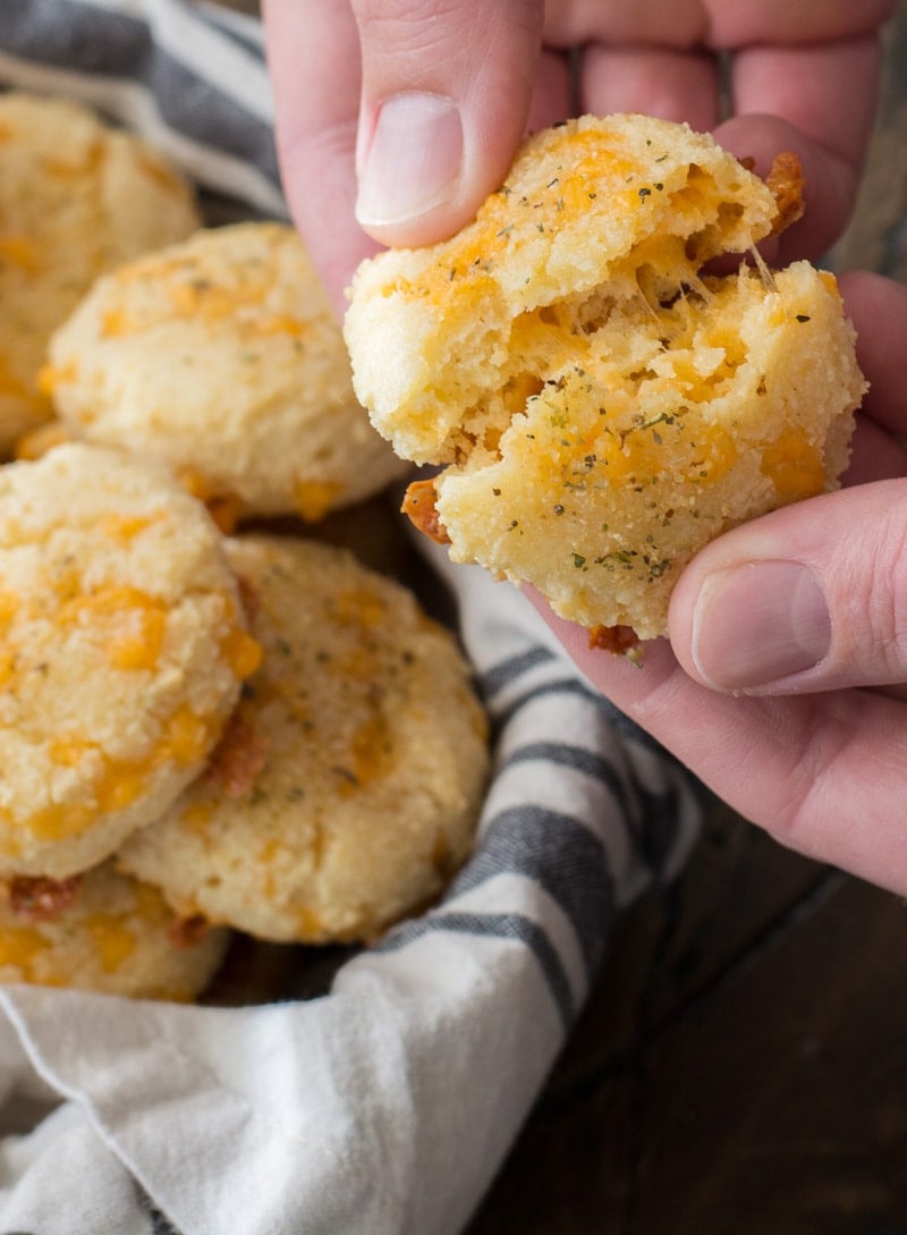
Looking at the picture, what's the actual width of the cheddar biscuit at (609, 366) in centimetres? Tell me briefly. It's about 5.6 centimeters across.
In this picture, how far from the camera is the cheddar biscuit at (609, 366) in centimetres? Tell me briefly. The cheddar biscuit at (609, 366) sits about 20.7 centimeters away.
